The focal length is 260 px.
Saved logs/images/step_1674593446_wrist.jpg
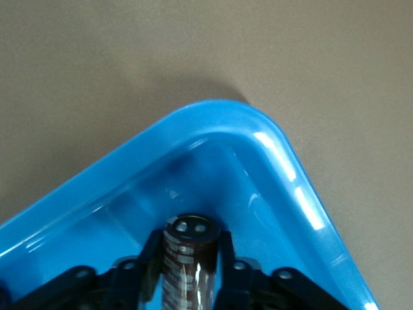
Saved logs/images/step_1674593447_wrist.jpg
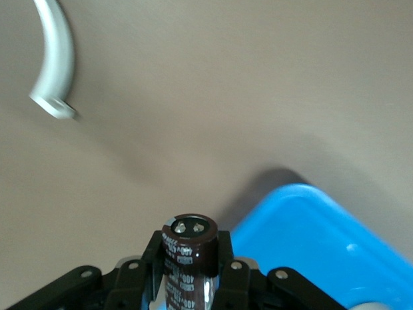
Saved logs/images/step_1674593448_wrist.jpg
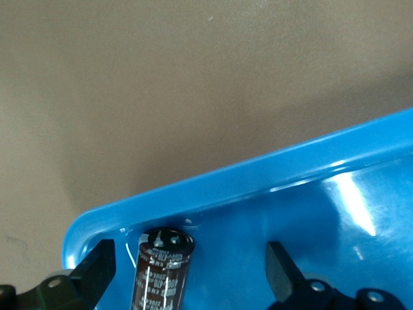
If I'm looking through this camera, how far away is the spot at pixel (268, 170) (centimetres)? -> I'd say 10.4 centimeters.
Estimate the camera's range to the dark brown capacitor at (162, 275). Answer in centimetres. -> Depth: 12.7 centimeters.
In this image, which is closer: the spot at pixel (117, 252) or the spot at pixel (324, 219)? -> The spot at pixel (324, 219), by the look of it.
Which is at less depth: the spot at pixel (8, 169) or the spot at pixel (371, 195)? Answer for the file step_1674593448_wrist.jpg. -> The spot at pixel (371, 195) is closer.
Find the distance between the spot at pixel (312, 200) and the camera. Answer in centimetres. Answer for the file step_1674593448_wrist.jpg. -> Depth: 13.0 centimeters.
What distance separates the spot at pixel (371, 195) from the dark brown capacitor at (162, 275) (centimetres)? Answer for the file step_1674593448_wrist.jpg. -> Best guess: 10.9 centimeters.
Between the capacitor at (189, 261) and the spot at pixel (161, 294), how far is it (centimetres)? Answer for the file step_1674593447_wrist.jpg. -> My estimate is 24.9 centimeters.
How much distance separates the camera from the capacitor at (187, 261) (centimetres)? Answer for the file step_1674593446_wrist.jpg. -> Around 13.1 centimeters.
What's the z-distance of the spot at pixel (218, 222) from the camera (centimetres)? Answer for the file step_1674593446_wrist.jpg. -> Looks like 15.5 centimeters.
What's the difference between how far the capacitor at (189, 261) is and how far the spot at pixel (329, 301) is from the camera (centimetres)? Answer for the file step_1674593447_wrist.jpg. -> About 3.3 centimeters.
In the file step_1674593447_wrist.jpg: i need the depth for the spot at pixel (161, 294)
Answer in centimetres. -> 33.3 centimeters from the camera.
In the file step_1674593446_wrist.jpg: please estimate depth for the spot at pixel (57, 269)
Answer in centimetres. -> It's about 16.1 centimeters away.
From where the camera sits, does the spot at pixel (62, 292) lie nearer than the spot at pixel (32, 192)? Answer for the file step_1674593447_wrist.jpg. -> yep
